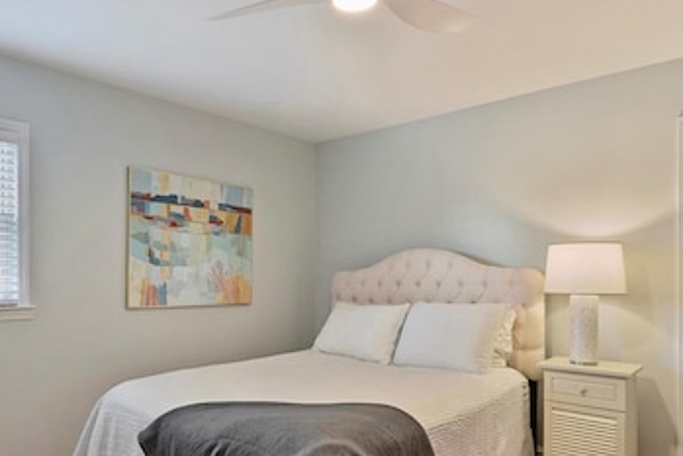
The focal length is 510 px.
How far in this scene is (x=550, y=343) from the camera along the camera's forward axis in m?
3.29

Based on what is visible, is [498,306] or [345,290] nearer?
[498,306]

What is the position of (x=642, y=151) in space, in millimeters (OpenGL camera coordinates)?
(1707, 413, -3126)

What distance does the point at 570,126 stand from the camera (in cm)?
337

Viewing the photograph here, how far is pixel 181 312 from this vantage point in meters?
3.43

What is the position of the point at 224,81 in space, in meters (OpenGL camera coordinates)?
(-0.73, 0.88, -3.16)

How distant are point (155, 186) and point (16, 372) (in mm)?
1399

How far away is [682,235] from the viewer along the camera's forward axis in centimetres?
295

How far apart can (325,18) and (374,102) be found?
1181 millimetres

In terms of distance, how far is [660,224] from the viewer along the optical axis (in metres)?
3.03

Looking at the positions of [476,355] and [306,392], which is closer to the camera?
[306,392]

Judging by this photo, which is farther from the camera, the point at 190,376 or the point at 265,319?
the point at 265,319

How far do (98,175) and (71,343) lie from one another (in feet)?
3.38

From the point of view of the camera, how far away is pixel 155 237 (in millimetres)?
3296

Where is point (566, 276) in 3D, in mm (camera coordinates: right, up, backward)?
(1220, -286, -2880)

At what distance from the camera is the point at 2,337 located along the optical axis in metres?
2.53

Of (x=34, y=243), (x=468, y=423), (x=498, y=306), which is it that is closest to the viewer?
(x=468, y=423)

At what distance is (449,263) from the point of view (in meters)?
3.64

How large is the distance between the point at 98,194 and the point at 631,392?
10.5ft

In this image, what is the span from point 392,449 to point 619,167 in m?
2.30

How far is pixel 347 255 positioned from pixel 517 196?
1.47 m

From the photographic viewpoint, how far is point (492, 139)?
12.0ft

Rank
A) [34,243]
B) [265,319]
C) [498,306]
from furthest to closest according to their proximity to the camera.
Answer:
[265,319], [498,306], [34,243]
